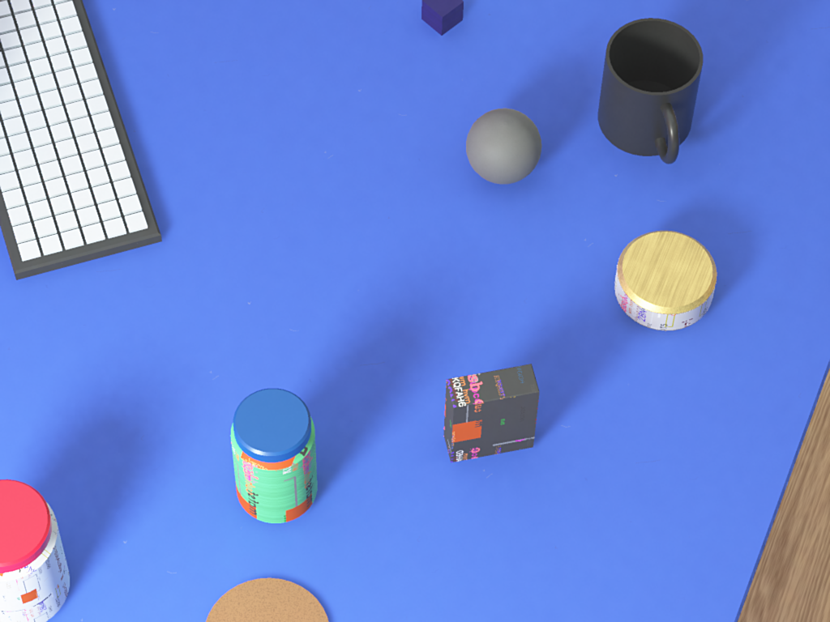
the can seen at <665, 280> distance from lens (m) = 2.07
distance from the mug seen at <650, 70> to the can seen at <665, 280> (m) = 0.24
dist the cube seen at <442, 14> to the ball seen at <503, 146> (m) = 0.18
camera range to the cube seen at <442, 14> (m) = 2.23
